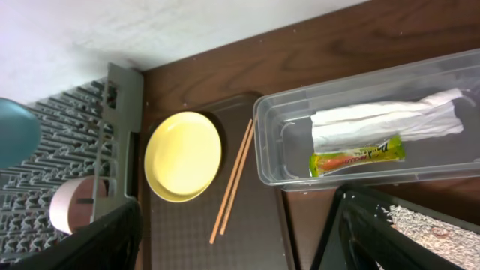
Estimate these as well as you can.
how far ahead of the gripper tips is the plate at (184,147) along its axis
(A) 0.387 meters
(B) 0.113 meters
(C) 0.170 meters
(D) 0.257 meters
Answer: (A) 0.387 meters
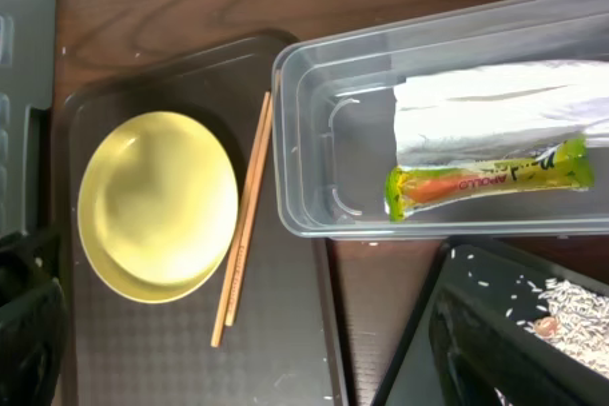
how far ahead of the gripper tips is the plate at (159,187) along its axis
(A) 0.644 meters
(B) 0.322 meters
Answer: (B) 0.322 meters
